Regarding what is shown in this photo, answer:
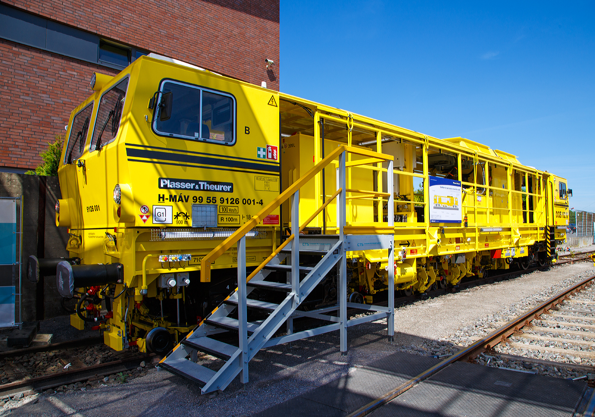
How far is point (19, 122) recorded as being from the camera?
33.6 feet

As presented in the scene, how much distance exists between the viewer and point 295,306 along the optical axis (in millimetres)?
4309

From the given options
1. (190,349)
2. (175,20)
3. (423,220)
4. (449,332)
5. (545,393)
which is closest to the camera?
(545,393)

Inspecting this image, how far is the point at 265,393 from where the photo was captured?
376cm

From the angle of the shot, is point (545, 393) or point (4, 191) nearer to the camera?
point (545, 393)

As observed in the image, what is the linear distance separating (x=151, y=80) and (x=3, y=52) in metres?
8.54

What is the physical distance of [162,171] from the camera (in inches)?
173

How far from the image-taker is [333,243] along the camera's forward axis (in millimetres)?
5000

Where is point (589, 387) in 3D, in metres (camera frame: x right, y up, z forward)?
(2.80, -1.72, 3.75)

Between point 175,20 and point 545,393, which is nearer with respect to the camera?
point 545,393

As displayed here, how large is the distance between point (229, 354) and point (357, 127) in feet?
14.5

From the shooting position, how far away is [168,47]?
1333 centimetres

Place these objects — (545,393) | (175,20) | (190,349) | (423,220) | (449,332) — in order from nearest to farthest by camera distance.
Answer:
(545,393) → (190,349) → (449,332) → (423,220) → (175,20)

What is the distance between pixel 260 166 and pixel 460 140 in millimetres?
6605

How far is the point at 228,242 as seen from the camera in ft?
12.1

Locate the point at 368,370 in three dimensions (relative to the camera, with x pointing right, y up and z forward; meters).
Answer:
(0.78, -1.79, 4.31)

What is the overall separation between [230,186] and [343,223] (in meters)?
1.49

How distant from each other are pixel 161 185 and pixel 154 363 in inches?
82.6

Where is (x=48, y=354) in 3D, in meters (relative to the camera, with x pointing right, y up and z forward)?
(-3.14, -1.84, 4.92)

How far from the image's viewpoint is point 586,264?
16.4m

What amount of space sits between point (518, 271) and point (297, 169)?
997 cm

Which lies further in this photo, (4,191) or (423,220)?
(423,220)

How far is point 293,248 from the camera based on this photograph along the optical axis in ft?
14.0
